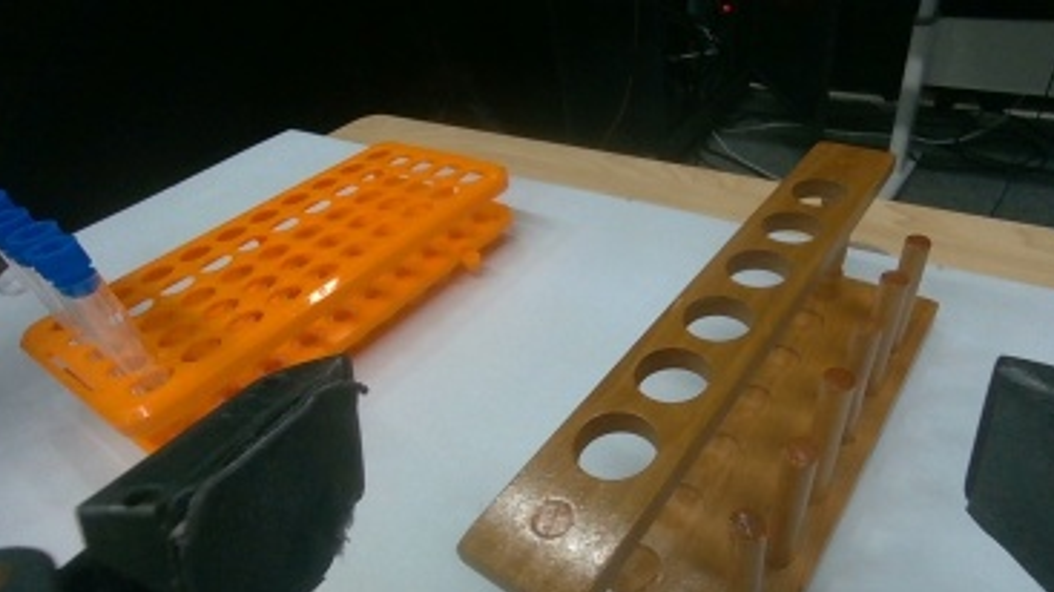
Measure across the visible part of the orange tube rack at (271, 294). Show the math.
Actual span ≈ 23.8 cm
Opposite edges: (77, 395), (502, 173)
Span in the image = √((502 - 77)² + (395 - 173)²) = 479 px
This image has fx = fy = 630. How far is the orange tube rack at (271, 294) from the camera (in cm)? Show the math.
Depth = focal length · actual span / span in the image = 630 · 23.8 / 479 = 31.3 cm
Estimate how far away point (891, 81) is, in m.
1.938
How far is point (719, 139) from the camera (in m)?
1.947
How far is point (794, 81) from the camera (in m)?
1.718
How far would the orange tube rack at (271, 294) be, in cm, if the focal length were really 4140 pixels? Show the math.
Depth = focal length · actual span / span in the image = 4140 · 23.8 / 479 = 205.7 cm
